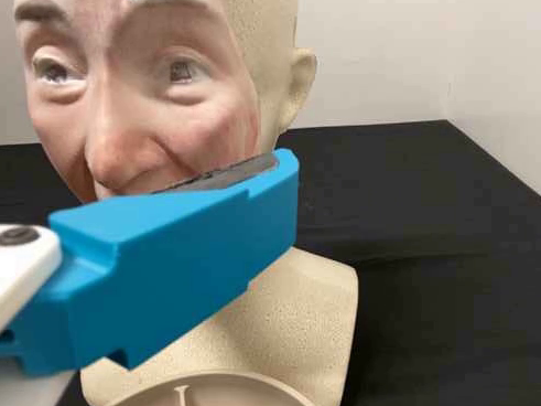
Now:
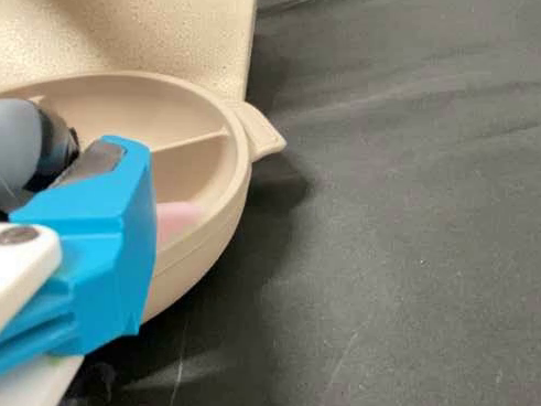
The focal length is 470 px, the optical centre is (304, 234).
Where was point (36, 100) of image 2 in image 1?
[185, 391]
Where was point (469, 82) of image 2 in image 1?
[537, 395]
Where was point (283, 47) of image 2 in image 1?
[369, 315]
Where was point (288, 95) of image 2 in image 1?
[375, 376]
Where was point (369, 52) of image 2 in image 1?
[444, 336]
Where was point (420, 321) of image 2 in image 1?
out of view
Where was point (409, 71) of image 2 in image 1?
[481, 368]
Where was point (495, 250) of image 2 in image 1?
out of view
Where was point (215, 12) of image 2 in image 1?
[327, 318]
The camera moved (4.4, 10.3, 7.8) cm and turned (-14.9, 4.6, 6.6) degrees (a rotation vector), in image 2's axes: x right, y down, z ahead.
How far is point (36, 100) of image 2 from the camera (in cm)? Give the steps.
In image 1: (185, 391)
Lens distortion: too large to triangulate
Depth ≈ 25.8 cm
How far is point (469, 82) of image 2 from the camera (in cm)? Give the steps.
In image 1: (537, 395)
Lens distortion: small
With the camera's turn undone = (537, 395) rotated by (14.9, -4.6, -6.6) degrees = (491, 241)
Shift in y = 241 − 82 = 159 px
Pixels from centre = 241 − 234 = 7 px
Depth = (focal length × move down − pixels from centre × move ahead) / shift = (470 × 10.3 − 7 × 7.8) / 159 = (4841 − 54.6) / 159 = 4786.4 / 159 = 30.1 cm
